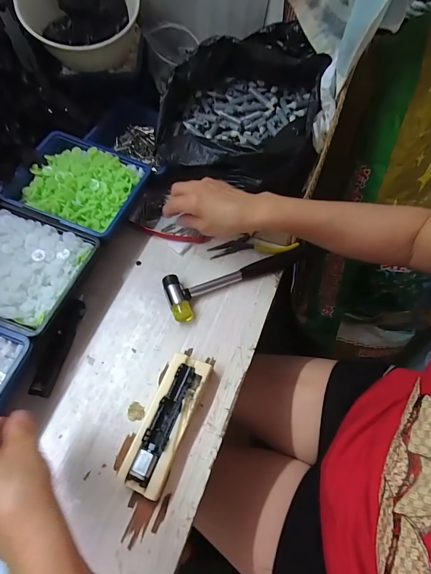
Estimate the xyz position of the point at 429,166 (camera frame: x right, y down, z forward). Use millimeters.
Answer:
(336, -189, 493)

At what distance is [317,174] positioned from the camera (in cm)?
43.4

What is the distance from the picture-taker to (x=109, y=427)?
351 millimetres

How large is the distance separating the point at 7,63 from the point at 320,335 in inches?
37.32

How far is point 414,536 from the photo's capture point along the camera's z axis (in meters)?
0.208

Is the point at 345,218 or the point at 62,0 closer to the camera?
the point at 345,218

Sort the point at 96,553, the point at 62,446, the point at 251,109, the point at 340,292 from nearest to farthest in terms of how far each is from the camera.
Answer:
1. the point at 96,553
2. the point at 62,446
3. the point at 251,109
4. the point at 340,292

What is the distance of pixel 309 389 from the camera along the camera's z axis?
47.2cm

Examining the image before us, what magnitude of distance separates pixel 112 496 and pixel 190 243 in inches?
12.48

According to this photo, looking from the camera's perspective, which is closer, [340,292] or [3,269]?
[3,269]

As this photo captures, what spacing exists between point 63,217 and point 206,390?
29.6cm

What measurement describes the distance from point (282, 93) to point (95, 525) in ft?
2.016

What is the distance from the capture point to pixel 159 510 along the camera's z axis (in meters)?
0.310

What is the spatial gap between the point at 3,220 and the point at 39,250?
72mm

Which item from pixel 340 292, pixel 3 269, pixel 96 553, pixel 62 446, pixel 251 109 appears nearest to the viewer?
pixel 96 553

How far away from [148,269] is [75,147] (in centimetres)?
22.4

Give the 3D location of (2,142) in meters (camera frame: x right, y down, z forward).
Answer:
(-0.292, -0.198, 0.432)

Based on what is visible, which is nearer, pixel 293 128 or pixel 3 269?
pixel 3 269

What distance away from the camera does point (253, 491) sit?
0.465 meters

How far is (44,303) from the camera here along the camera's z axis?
379mm

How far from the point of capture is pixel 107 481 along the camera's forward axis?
32.4 cm

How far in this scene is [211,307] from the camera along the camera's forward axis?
0.414 m

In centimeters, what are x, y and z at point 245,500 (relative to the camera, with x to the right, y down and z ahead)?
(4.3, 31.2, 46.0)
